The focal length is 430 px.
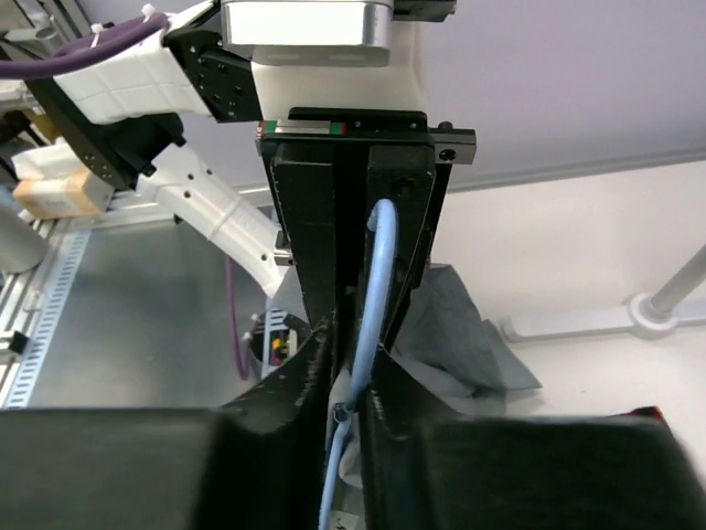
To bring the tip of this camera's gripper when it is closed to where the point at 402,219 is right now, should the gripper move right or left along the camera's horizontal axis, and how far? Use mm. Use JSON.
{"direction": "right", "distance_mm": 21}

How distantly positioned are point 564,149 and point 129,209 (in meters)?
0.80

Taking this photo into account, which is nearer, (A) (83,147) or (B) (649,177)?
(A) (83,147)

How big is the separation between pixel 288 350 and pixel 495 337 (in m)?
0.28

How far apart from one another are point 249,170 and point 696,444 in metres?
0.73

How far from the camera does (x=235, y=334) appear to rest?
612mm

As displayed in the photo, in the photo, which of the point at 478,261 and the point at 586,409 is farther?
the point at 478,261

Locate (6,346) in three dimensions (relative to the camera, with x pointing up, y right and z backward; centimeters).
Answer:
(-11.4, -51.1, -62.9)

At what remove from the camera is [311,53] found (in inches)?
4.67

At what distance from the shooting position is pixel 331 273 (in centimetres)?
16.8

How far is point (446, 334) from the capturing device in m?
0.56

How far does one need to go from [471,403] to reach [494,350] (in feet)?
0.24

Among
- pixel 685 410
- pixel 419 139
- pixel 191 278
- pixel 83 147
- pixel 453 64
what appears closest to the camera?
pixel 419 139

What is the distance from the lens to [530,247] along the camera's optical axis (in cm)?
65.1

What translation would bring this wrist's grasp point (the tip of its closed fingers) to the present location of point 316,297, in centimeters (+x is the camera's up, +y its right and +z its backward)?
(0.8, -1.1, -2.9)

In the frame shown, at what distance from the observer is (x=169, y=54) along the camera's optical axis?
0.25m

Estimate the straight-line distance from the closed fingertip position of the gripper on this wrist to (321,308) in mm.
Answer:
34

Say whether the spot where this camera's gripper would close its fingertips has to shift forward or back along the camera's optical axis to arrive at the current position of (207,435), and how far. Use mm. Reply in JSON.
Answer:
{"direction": "back", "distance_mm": 116}

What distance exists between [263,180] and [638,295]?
0.61 metres

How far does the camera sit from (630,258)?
619mm

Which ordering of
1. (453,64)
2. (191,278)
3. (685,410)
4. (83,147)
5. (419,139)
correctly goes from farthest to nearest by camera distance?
(191,278) > (453,64) > (685,410) > (83,147) > (419,139)

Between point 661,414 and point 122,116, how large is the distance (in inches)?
25.03

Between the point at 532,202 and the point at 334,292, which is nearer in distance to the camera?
the point at 334,292

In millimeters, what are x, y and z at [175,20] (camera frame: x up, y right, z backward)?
(159, -113, -274)

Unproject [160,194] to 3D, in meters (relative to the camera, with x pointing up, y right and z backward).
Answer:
(0.075, -0.196, -0.439)

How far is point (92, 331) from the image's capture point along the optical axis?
25.83 inches

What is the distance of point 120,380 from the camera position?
1.984 feet
